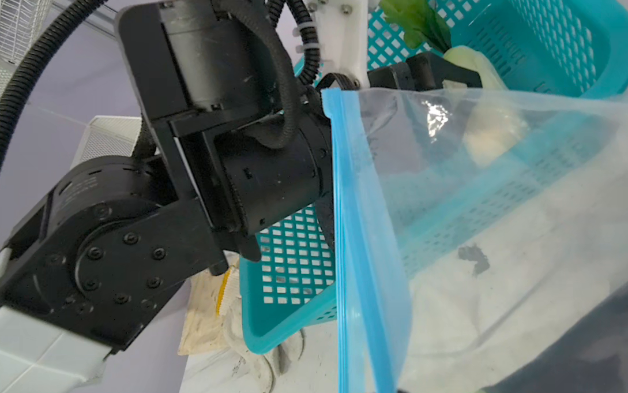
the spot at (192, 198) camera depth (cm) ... 18.6
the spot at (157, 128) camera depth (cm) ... 18.1
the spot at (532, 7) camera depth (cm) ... 27.1
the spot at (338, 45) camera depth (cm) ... 22.4
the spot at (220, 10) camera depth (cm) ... 17.4
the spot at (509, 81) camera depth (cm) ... 32.2
